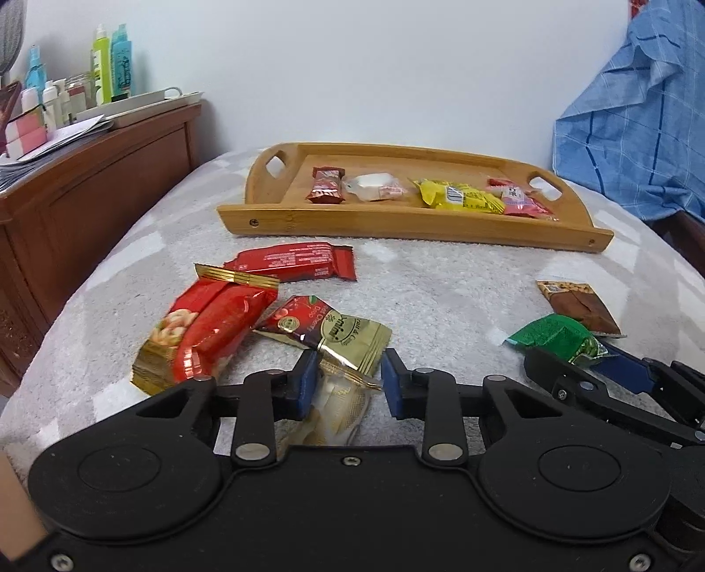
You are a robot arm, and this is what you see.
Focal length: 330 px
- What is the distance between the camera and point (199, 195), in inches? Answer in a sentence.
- The depth is 15.3 in.
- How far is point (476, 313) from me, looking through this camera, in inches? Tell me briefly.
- About 8.2 in from the camera.
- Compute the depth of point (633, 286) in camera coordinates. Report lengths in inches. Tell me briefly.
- Approximately 9.4 in.
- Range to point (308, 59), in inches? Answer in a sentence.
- It's 22.3 in away.
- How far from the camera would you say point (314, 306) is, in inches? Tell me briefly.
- Close to 7.4 in.
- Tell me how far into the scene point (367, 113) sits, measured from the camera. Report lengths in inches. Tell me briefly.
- Close to 25.2 in.
